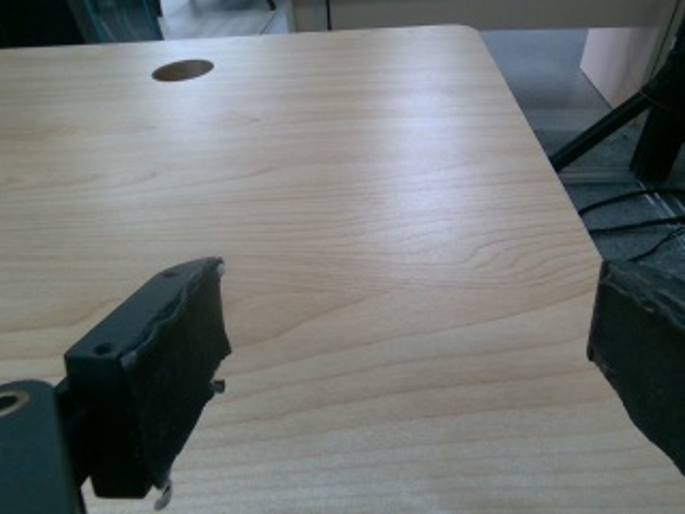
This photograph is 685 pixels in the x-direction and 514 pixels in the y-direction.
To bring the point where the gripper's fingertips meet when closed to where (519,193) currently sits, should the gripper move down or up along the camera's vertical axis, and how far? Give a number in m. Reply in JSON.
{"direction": "up", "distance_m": 0.037}

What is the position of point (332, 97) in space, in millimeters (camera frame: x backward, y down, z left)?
(-324, -111, 6)

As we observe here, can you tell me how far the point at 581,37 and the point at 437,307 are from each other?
2.677 metres

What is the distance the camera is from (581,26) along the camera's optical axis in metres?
1.439

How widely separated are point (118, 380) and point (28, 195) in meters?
0.241

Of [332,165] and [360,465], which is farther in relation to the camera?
[332,165]

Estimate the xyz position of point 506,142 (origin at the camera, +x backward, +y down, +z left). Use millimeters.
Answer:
(-261, -66, -94)

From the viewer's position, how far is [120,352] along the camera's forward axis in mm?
65

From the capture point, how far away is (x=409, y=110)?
300 millimetres

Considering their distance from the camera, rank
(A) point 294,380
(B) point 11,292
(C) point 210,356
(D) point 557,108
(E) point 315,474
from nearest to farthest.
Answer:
(C) point 210,356 < (E) point 315,474 < (A) point 294,380 < (B) point 11,292 < (D) point 557,108

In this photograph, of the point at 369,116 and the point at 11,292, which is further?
the point at 369,116

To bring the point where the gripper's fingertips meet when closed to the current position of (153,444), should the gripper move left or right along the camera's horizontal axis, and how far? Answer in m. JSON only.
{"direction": "left", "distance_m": 0.043}

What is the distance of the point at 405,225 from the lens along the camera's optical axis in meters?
0.211

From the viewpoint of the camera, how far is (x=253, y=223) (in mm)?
222

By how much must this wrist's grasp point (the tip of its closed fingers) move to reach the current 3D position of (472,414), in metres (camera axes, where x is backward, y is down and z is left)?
(-0.027, 0.041, -0.024)

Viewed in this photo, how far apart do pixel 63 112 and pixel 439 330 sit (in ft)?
1.048

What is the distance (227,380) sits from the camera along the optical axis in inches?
6.19

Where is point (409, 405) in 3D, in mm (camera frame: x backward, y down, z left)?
(-144, 46, -21)

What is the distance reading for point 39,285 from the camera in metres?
0.201

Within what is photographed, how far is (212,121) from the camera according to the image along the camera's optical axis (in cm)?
31.0

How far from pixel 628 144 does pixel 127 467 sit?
1758 millimetres

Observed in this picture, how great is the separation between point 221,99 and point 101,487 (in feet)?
1.007

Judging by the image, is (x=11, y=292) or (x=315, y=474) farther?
(x=11, y=292)

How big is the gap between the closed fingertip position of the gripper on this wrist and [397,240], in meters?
0.093

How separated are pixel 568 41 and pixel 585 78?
0.450m

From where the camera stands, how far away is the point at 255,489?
0.129 m

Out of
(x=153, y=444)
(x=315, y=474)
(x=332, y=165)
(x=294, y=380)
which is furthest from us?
(x=332, y=165)
